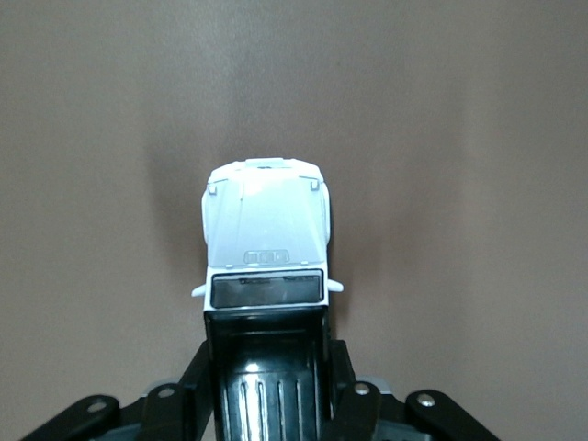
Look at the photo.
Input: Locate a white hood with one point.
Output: (266, 225)
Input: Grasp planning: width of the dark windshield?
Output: Measured across, the dark windshield comes to 0.012 m.
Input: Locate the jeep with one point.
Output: (266, 258)
